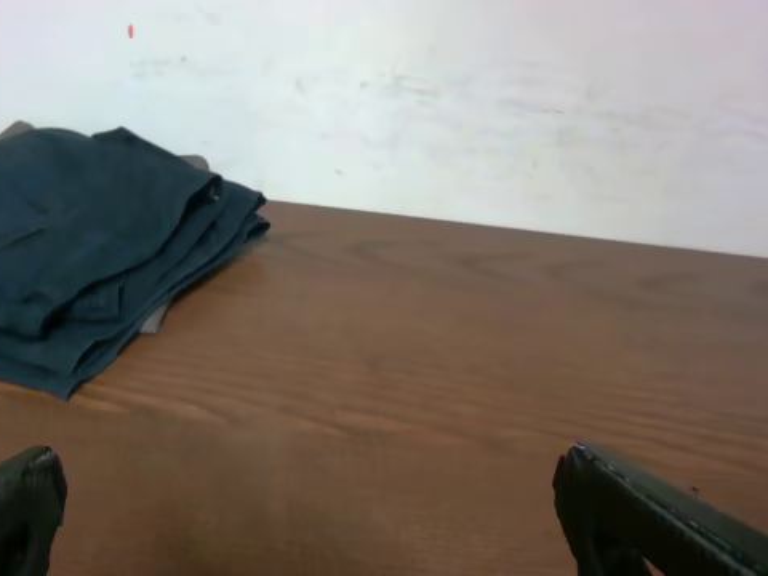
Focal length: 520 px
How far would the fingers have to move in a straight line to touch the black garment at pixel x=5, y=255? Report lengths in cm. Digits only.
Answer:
35.1
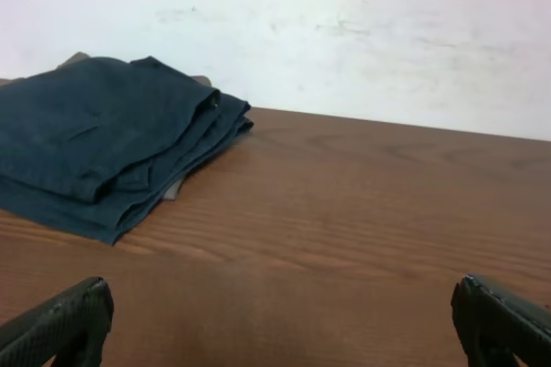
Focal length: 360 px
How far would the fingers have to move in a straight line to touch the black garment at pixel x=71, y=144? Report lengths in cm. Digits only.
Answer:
35.1
